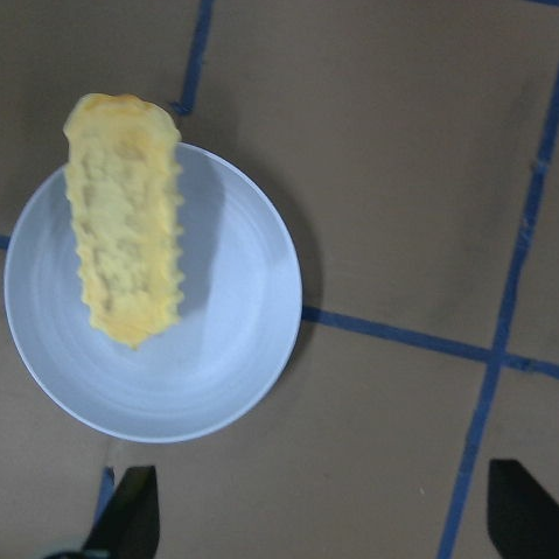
The width across the bread @ (125, 238) works out to 6.3 cm.
The maximum extent of the bread @ (125, 238) is roughly 15.3 cm.
Comparing the plate @ (225, 362) with the bread @ (125, 238), the nearer to the camera is the bread.
Going straight from the plate @ (225, 362) to the bread @ (125, 238) covers 11.2 cm.
